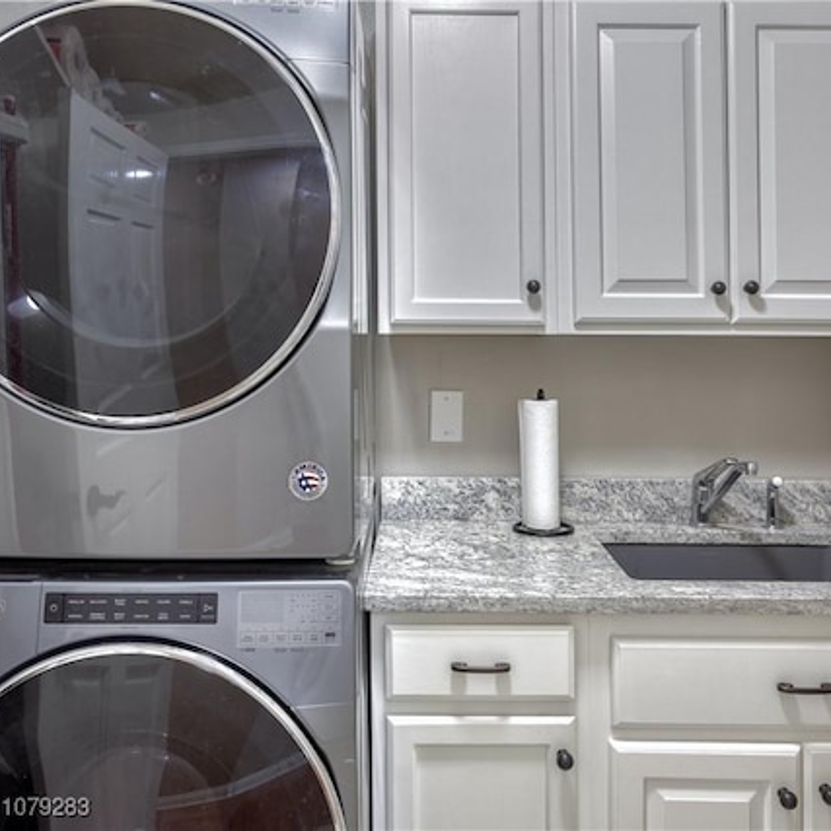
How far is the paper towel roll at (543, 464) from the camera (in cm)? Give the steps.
Opposite edges: (539, 397), (542, 532)
True size ≈ 31.7 cm
Size in the image = sqrt((542 - 539)^2 + (532 - 397)^2) = 135 px
Focal length ≈ 690 px
Depth = focal length * true size / size in the image = 690 * 31.7 / 135 = 162.0 cm
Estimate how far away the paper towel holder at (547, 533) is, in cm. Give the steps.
Opposite edges: (512, 529), (574, 529)
True size ≈ 14.5 cm
Size in the image = 574 - 512 = 62 px
Depth = focal length * true size / size in the image = 690 * 14.5 / 62 = 161.4 cm
